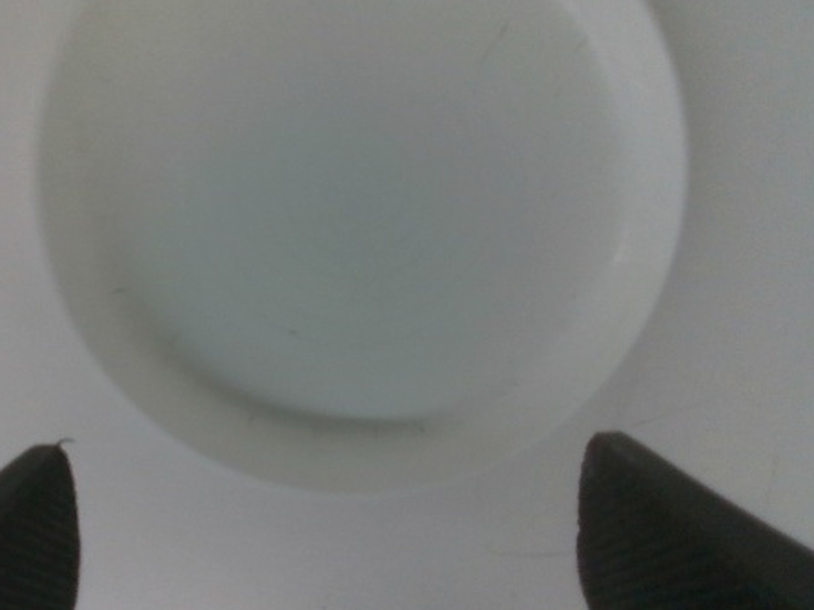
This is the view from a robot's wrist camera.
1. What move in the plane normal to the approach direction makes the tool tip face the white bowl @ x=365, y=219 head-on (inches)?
right: 0.7 inches; up: 0.1 inches
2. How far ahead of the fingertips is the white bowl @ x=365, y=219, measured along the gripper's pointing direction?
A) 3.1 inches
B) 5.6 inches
B
